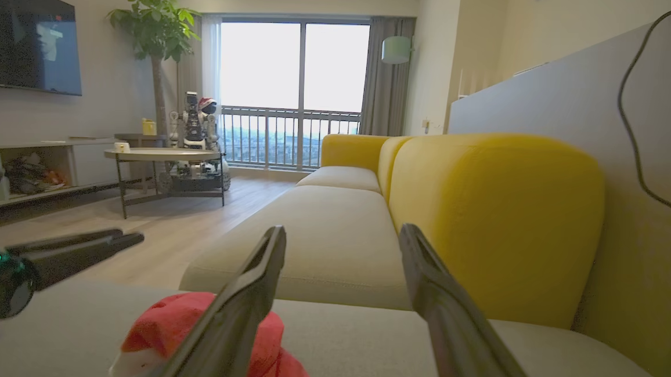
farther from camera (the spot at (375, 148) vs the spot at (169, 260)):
spot at (375, 148)
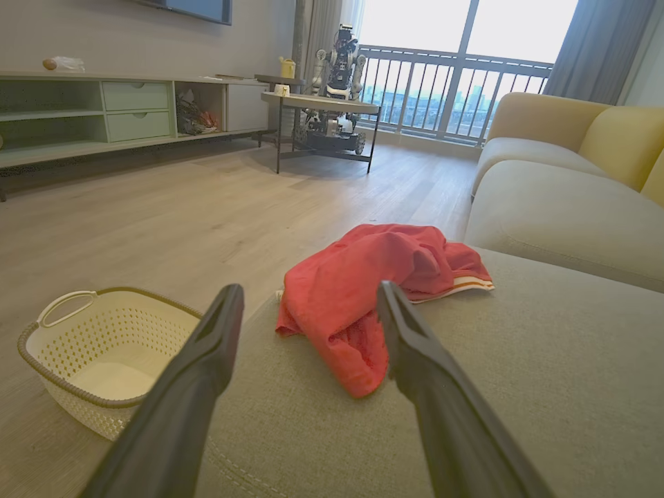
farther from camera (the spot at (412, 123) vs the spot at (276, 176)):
spot at (412, 123)
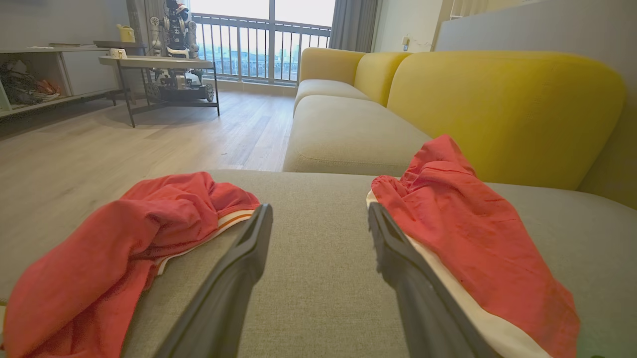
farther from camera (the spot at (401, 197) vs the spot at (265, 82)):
spot at (265, 82)
